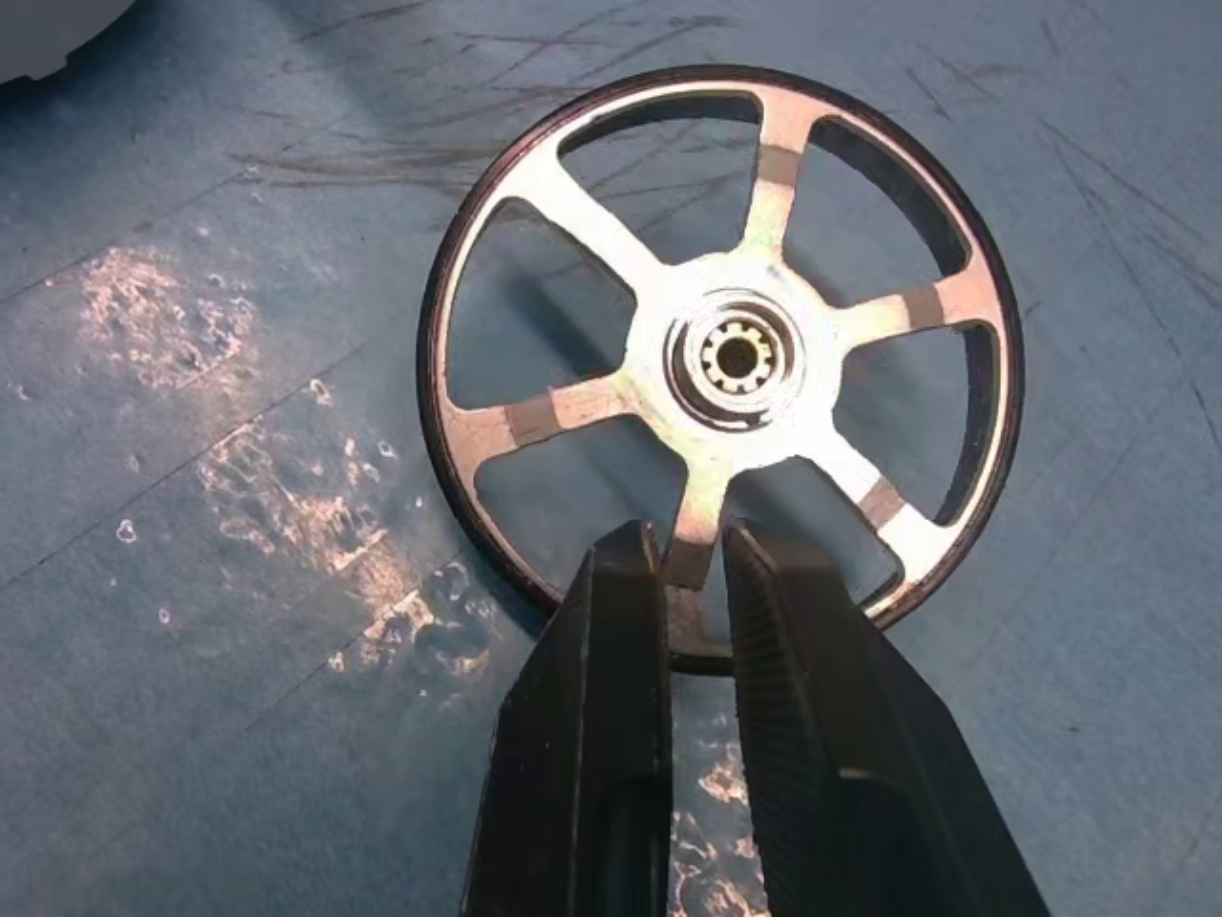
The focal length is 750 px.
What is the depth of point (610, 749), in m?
0.062
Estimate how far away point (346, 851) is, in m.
0.106
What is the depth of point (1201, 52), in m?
0.196
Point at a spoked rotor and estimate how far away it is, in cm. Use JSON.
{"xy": [736, 352], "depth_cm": 10.0}
